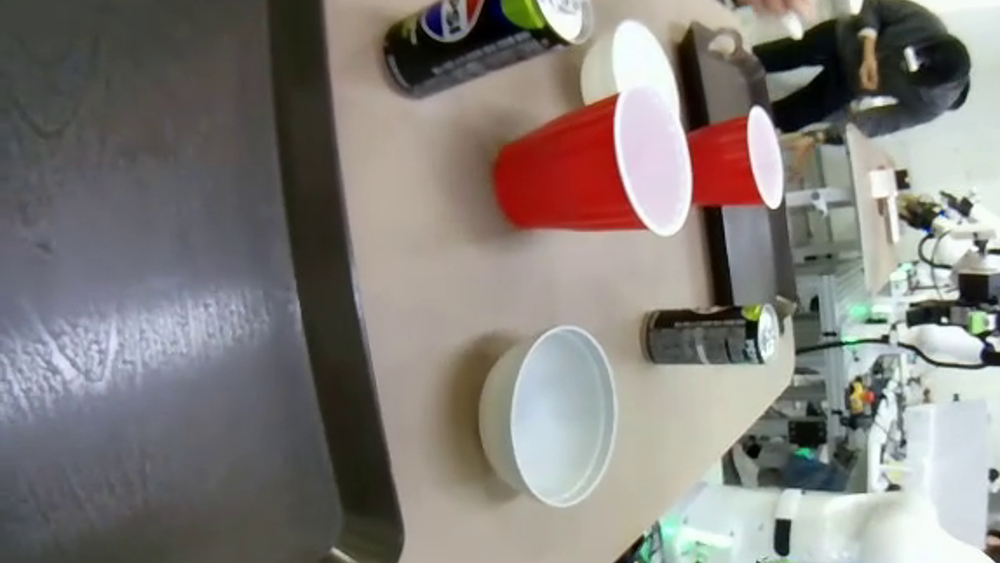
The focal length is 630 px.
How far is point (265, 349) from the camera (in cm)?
28.4
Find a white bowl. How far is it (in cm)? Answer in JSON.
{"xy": [547, 400], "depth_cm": 45.0}
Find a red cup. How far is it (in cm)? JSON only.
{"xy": [605, 166], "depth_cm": 34.4}
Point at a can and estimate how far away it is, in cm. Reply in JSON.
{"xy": [520, 13], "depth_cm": 27.9}
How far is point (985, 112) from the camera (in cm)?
311.2
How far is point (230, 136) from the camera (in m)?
0.262
